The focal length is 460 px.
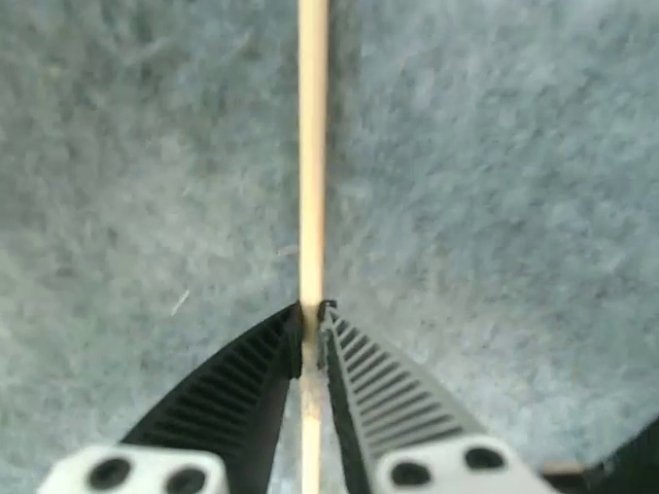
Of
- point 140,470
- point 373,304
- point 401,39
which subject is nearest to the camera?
point 140,470

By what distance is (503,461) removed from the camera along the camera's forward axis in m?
0.074

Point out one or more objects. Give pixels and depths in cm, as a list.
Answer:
- chopstick [312,153]: 10.7 cm
- grey mat [494,206]: 11.7 cm

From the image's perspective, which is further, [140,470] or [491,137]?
[491,137]

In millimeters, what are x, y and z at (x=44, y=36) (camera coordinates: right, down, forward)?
(-63, -46, 103)

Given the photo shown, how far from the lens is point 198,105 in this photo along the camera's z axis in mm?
108

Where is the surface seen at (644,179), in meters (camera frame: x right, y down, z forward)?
(0.077, -0.016, 0.114)

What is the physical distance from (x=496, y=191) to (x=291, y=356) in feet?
0.217

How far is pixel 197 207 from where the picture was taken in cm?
12.0

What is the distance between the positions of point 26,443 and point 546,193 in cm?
18.8

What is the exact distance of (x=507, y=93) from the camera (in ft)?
0.344

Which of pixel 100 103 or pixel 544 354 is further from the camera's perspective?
pixel 544 354

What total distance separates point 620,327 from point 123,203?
5.59 inches

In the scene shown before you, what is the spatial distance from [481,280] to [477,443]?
0.193 ft

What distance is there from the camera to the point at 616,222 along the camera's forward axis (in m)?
0.119

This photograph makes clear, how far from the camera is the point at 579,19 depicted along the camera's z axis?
0.319ft

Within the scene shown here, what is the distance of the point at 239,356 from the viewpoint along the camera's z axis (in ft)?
0.348

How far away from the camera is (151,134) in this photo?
0.112m
